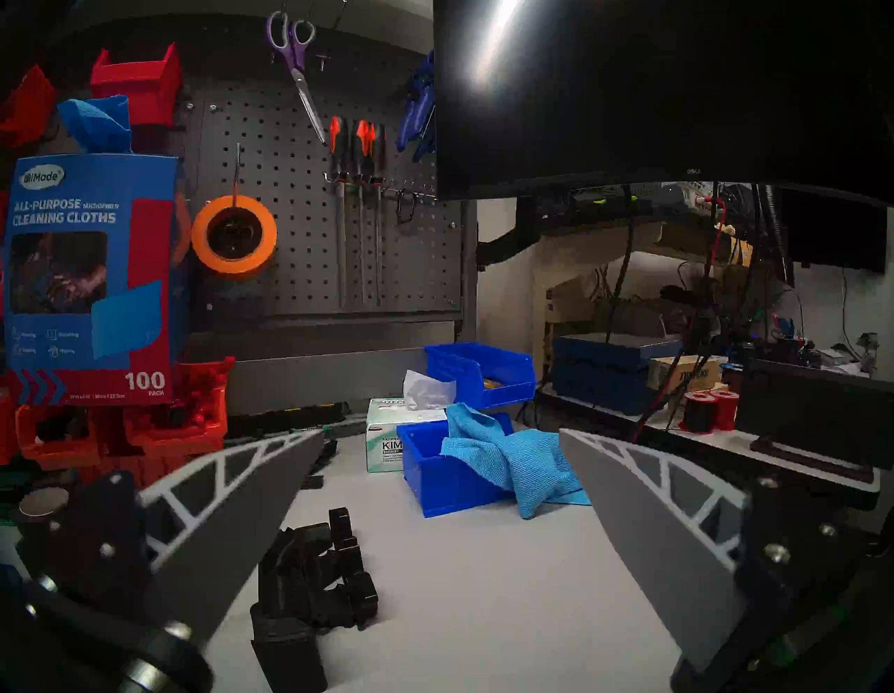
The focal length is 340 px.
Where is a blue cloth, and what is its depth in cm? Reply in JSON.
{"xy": [526, 463], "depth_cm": 37.4}
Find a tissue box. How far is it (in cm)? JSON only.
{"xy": [386, 415], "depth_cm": 50.3}
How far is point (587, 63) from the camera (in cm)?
32.9
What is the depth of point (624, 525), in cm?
7.6
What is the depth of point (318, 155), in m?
0.523
